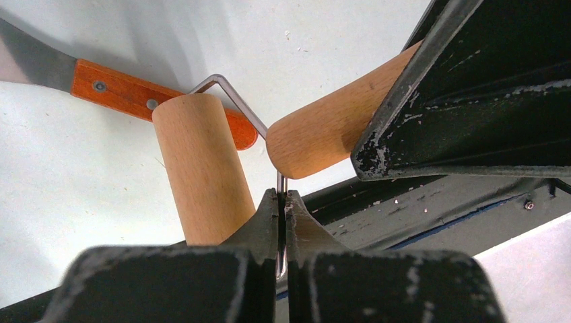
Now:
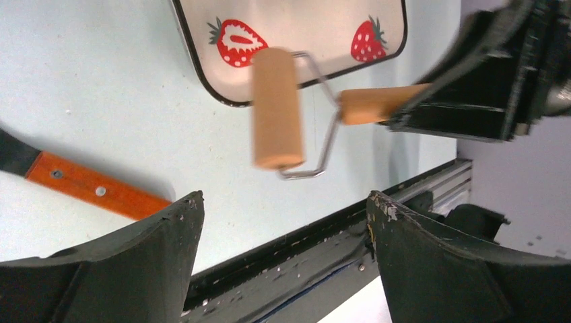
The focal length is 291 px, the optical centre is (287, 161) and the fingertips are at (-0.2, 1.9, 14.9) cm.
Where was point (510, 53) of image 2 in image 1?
out of view
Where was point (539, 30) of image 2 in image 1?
out of view
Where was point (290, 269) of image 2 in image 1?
[413, 202]
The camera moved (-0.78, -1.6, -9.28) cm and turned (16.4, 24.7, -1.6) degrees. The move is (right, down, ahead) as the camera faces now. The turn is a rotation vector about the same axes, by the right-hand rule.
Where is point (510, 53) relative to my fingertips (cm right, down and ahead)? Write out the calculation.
In image 1: out of view, so can't triangulate
Estimated depth ~ 19.3 cm
Right of the camera ~ 15.0 cm
Down from the camera ~ -7.3 cm
From the fingertips = (right, down, depth) - fingertips = (15.0, -7.3, 19.3) - (-0.2, 1.9, 14.9) = (15.2, -9.2, 4.4) cm
Between the fingers? no
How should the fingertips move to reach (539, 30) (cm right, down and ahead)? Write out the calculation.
In image 1: out of view, so can't triangulate
Estimated depth ~ 18.7 cm
Right of the camera ~ 16.4 cm
Down from the camera ~ -8.5 cm
From the fingertips = (right, down, depth) - fingertips = (16.4, -8.5, 18.7) - (-0.2, 1.9, 14.9) = (16.6, -10.4, 3.8) cm
Between the fingers? no
